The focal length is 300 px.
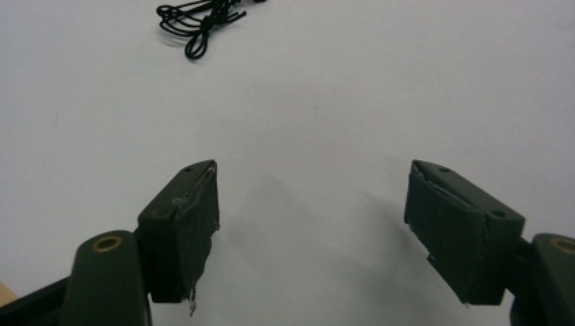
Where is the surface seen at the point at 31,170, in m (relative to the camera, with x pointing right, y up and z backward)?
(-0.114, -0.004, -0.131)

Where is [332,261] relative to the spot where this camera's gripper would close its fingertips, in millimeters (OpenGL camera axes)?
(9, -31, 1)

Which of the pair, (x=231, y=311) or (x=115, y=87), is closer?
(x=231, y=311)

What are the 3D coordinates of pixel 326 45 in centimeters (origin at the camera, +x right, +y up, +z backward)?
(2.2, 6.5, -16.2)

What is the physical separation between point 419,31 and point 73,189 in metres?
0.192

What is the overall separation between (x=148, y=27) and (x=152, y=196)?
11.0cm

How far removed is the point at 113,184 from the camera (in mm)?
128

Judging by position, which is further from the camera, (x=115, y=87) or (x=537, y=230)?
(x=115, y=87)

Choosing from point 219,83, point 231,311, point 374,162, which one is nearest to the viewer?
point 231,311

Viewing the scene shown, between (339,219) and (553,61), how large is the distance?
0.474ft

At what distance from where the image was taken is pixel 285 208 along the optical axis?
12.1 centimetres

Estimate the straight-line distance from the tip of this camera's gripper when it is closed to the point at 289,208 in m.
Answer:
0.017

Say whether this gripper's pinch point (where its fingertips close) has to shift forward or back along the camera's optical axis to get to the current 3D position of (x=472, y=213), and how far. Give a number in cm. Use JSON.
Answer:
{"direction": "back", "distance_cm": 4.7}

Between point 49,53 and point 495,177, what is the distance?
9.38 inches

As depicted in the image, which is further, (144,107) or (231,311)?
(144,107)

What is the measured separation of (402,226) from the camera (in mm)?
116

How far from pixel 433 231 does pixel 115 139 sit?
0.137m

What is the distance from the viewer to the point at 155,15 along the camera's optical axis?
180 millimetres

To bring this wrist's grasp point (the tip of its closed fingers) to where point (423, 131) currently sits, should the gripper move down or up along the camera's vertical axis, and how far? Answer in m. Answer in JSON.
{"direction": "up", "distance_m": 0.021}

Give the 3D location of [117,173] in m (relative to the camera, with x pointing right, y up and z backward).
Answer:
(-0.075, -0.005, -0.130)

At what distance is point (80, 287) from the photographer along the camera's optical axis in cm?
5.1

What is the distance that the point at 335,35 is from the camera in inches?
6.52

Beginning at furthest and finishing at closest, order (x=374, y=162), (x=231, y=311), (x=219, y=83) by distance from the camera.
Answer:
(x=219, y=83)
(x=374, y=162)
(x=231, y=311)

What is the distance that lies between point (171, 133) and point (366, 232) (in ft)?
0.320

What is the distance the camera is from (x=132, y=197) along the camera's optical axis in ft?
0.409

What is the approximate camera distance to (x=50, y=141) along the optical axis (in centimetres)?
13.8

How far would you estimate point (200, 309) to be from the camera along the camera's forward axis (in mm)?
105
